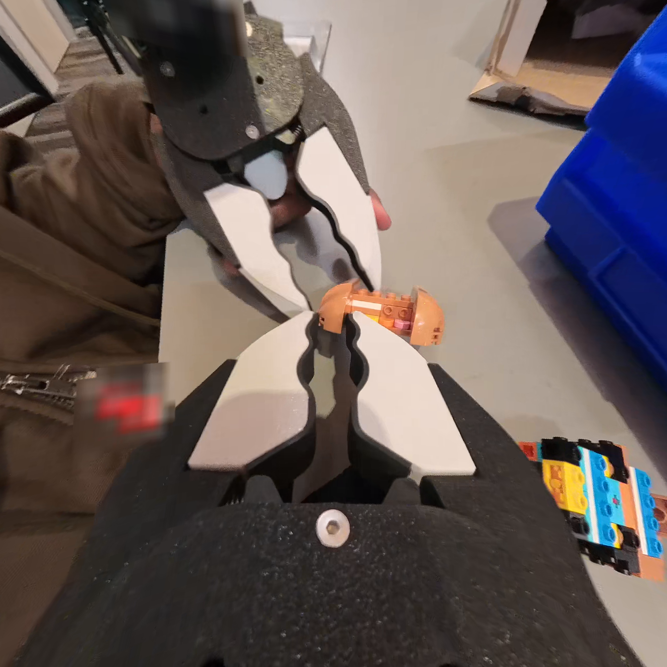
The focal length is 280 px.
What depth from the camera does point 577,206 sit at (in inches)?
6.48

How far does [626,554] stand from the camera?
0.105 meters

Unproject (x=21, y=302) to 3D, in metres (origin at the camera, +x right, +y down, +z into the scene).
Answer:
(-0.181, -0.018, 0.162)

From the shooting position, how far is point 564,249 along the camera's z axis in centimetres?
19.3

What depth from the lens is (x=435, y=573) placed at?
0.045 meters

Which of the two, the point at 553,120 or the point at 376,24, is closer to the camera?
the point at 553,120

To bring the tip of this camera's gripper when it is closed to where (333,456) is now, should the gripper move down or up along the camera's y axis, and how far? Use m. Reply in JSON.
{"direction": "down", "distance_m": 0.075}

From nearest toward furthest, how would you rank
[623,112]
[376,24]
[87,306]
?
[623,112]
[87,306]
[376,24]

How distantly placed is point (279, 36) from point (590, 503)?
23.8cm

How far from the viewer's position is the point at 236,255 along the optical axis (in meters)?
0.151

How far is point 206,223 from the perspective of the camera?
0.477ft

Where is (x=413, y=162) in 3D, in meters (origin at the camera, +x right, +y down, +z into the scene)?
(0.077, -0.163, 0.267)

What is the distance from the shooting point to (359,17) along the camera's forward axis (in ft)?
1.465

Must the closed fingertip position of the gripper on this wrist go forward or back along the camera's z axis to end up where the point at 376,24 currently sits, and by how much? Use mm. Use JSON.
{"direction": "forward", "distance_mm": 285}

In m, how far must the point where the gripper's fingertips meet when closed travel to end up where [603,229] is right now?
0.155

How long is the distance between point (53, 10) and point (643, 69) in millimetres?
4677

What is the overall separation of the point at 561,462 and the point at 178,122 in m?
0.219

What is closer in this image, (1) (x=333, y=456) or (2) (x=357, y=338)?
(2) (x=357, y=338)

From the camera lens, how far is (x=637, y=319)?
0.146 meters

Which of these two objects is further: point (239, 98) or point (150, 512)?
point (239, 98)

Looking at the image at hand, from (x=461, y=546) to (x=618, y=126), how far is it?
193 millimetres

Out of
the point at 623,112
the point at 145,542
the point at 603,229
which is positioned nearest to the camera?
the point at 145,542

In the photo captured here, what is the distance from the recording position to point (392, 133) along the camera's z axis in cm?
29.1

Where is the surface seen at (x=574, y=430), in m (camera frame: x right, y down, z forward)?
(0.130, 0.052, 0.151)

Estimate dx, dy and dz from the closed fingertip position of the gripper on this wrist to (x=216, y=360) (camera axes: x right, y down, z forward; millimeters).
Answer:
(-76, 26, 38)

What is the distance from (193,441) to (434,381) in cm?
7.0

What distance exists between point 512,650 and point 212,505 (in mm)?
53
